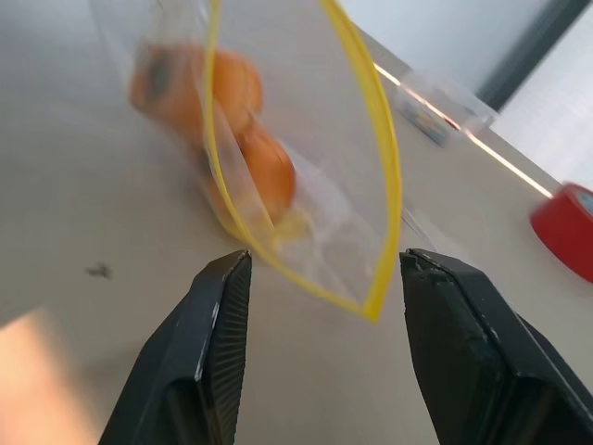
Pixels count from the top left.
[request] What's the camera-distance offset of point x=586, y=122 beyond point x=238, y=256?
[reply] From the viewpoint, point x=586, y=122 is farther than point x=238, y=256 by approximately 634 mm.
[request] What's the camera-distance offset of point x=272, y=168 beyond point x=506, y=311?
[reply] From the viewpoint, point x=272, y=168 is farther than point x=506, y=311 by approximately 109 mm.
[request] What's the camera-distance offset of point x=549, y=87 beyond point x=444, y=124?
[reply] From the viewpoint, point x=549, y=87 is farther than point x=444, y=124 by approximately 321 mm.
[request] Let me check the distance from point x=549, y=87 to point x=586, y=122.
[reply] Measured point to point, point x=549, y=87 and point x=586, y=122 are 106 mm apart.
